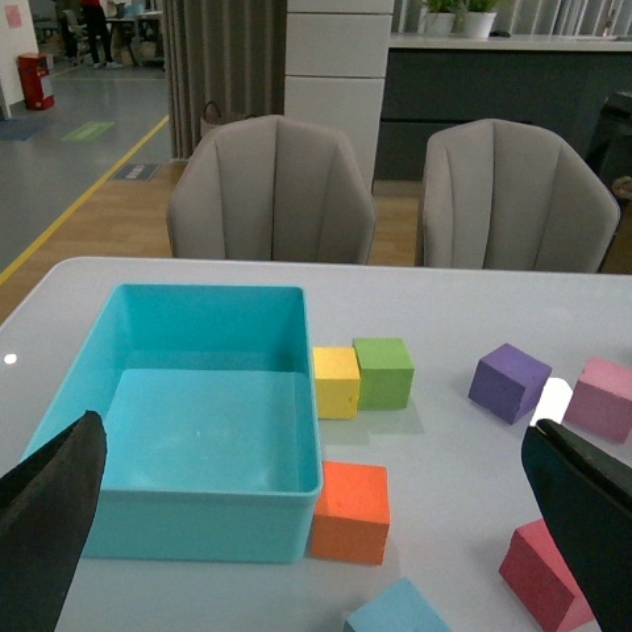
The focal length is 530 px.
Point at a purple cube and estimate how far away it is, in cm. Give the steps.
Pixel: (507, 385)
Opposite edges: (477, 366), (537, 399)
Span in pixels = sqrt((537 - 477)^2 + (399 - 366)^2) = 68 px
True span ≈ 7.5 cm
Distance = focal length * true span / span in pixels = 530 * 7.5 / 68 = 58.5 cm
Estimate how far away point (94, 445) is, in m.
0.095
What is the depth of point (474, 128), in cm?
106.2
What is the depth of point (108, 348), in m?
0.609
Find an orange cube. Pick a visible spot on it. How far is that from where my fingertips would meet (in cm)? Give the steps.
Where the fingertips would meet: at (309, 433), depth ≈ 10.2 cm
Orange cube: at (349, 529), depth ≈ 41.9 cm
Forward = object depth - fingertip depth = 41.9 - 10.2 = 31.7 cm
Right of the fingertips ≈ 6.0 cm
Down from the fingertips ≈ 14.4 cm
Total distance = sqrt(forward^2 + right^2 + down^2) = sqrt(31.7^2 + 6.0^2 + 14.4^2) = 35.3 cm
